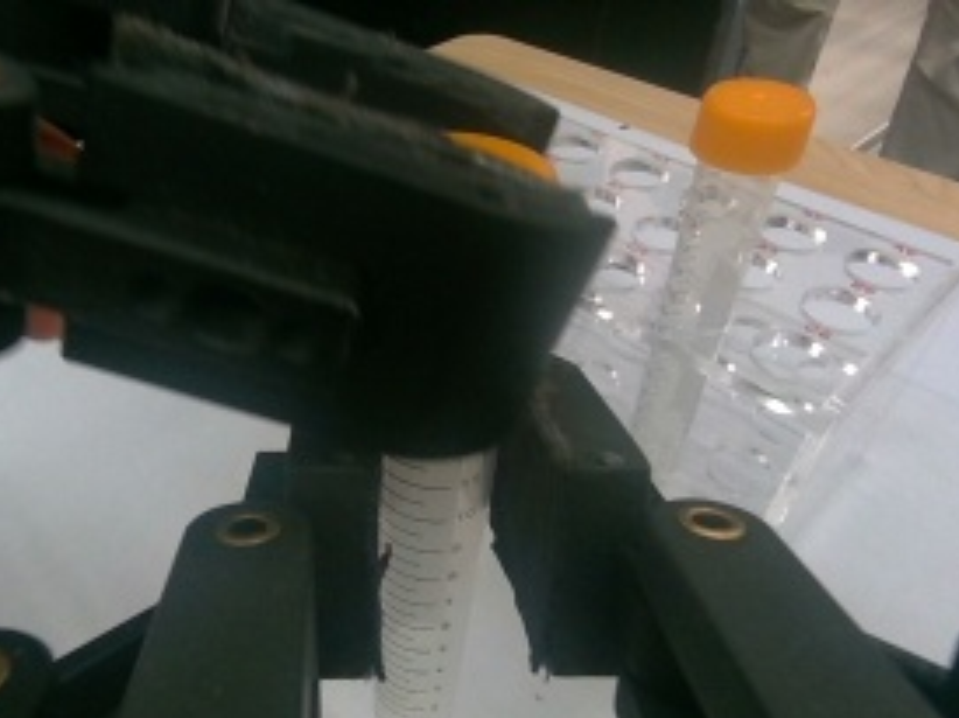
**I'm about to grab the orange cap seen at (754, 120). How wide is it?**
2.0 cm

